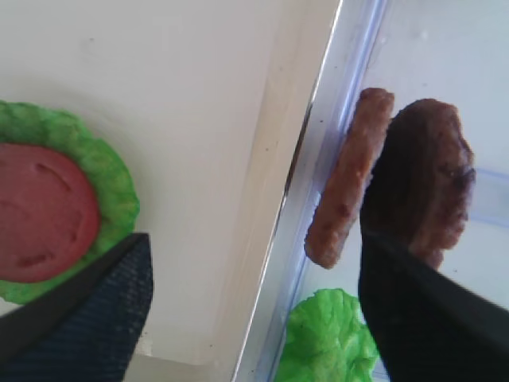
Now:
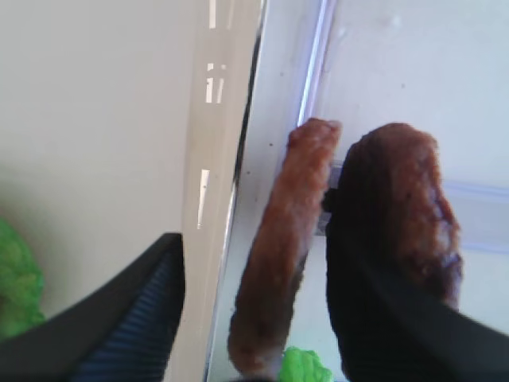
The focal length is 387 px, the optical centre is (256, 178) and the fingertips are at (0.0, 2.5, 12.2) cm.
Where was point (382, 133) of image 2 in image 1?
[418, 104]
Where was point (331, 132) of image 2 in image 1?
[388, 94]
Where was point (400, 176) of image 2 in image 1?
[434, 124]
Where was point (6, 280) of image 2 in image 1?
[111, 204]
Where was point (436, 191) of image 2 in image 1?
[458, 133]
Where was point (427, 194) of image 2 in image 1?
[453, 134]
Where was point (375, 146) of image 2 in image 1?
[412, 113]
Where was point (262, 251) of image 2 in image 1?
[347, 158]
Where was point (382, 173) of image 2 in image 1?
[420, 127]
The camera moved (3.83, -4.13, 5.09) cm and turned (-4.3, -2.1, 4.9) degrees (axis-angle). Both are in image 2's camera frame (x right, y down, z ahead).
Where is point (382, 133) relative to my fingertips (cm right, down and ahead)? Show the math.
Match in image 1: (418, 104)
Lens distortion: small
With the camera's turn undone = (418, 104) rotated by (4.3, 2.1, -4.9) degrees = (430, 57)
Disparity in y = 57 - 133 = -76 px
Pixels from centre = 57 - 178 = -121 px
Depth = (focal length * move down - pixels from centre * move ahead) / disparity = (387 * (-4.13) - (-121) * 5.09) / (-76) = (-1598.31 - (-615.89)) / (-76) = -982.42 / (-76) = 12.9 cm
Right of the camera = (x - centre x) * depth / focal length = (382 - 256) * 12.9 / 387 = 4.2 cm
Down from the camera = (y - centre y) * depth / focal length = (133 - 178) * 12.9 / 387 = -1.5 cm
Offset = (right, down, depth) - fingertips = (4.2, -1.5, 12.9) - (0.0, 2.5, 12.2) = (4.2, -4.0, 0.7) cm
Is that point where the fingertips would close? no
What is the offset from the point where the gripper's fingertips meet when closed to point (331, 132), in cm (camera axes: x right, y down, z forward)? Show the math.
Match in image 1: (388, 94)
Lens distortion: small
With the camera's turn undone = (388, 94) rotated by (4.3, 2.1, -4.9) degrees = (398, 50)
Disparity in y = 50 - 132 = -82 px
Pixels from centre = 50 - 178 = -128 px
Depth = (focal length * move down - pixels from centre * move ahead) / disparity = (387 * (-4.13) - (-128) * 5.09) / (-82) = (-1598.31 - (-651.52)) / (-82) = -946.79 / (-82) = 11.5 cm
Right of the camera = (x - centre x) * depth / focal length = (331 - 256) * 11.5 / 387 = 2.2 cm
Down from the camera = (y - centre y) * depth / focal length = (132 - 178) * 11.5 / 387 = -1.4 cm
Offset = (right, down, depth) - fingertips = (2.2, -1.4, 11.5) - (0.0, 2.5, 12.2) = (2.2, -3.9, -0.7) cm
Is that point where the fingertips would close? no
